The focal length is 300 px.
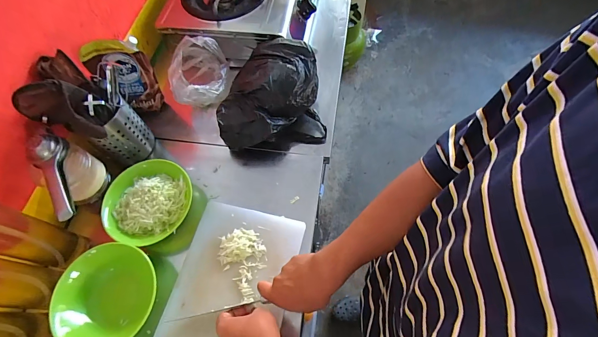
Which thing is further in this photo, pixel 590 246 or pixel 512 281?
pixel 512 281

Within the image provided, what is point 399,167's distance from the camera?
1474 mm

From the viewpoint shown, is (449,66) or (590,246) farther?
(449,66)

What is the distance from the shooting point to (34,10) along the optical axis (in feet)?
1.733

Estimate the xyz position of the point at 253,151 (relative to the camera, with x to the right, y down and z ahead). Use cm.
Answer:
(-10.0, -3.8, 67.3)

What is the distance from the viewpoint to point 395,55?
178.6cm

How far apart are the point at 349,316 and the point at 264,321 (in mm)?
870

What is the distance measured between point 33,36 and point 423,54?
179.8 centimetres

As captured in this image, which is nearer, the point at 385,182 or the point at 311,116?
the point at 311,116

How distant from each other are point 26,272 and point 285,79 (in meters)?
0.551

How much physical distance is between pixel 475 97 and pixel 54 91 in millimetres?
1822

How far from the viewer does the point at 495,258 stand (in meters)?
0.232

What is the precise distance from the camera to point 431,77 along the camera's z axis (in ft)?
5.643

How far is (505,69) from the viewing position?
172.5 centimetres

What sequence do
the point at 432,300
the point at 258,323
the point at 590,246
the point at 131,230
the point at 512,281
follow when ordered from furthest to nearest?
the point at 131,230
the point at 258,323
the point at 432,300
the point at 512,281
the point at 590,246

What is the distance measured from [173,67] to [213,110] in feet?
0.425

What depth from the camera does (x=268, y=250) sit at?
0.578 meters

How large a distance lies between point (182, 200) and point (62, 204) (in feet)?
0.625

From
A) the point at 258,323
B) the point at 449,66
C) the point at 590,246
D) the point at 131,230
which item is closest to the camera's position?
the point at 590,246

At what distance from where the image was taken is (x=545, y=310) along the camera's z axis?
0.601ft

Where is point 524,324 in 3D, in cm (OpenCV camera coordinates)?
(14.3, 9.9, 19.3)

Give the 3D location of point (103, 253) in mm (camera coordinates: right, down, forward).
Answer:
(-343, 150, 535)

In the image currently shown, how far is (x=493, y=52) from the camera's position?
1.800 metres
